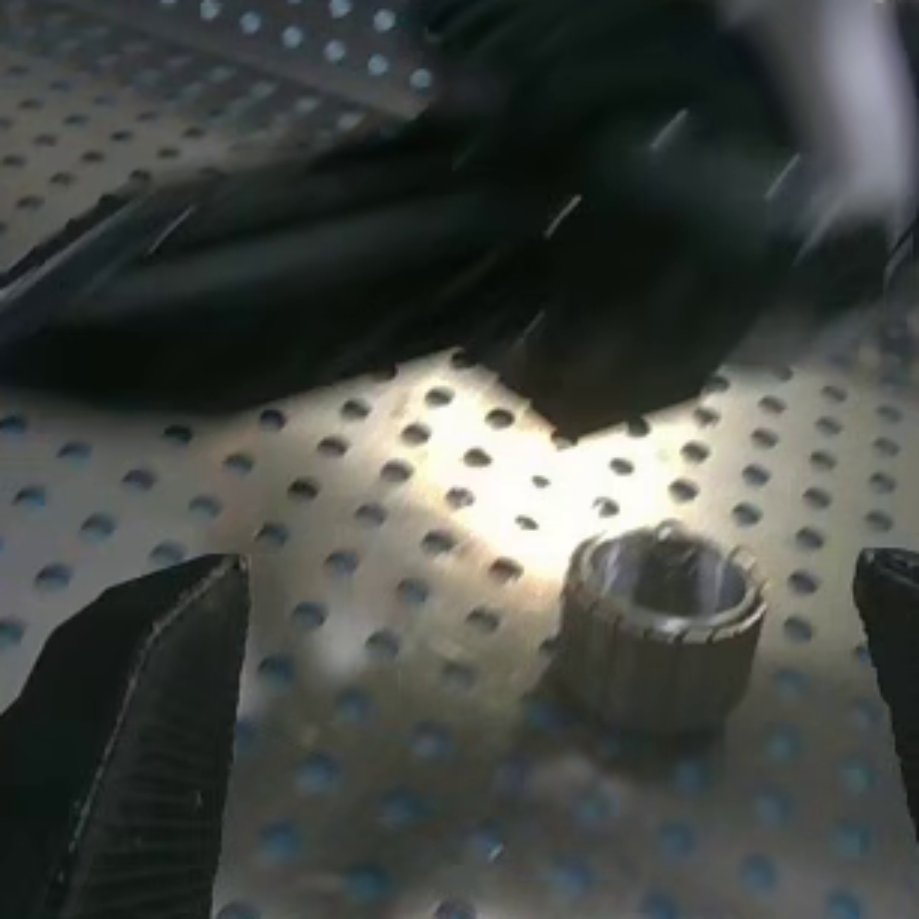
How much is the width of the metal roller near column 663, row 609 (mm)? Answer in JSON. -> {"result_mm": 34}
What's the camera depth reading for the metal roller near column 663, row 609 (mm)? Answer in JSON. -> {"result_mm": 208}
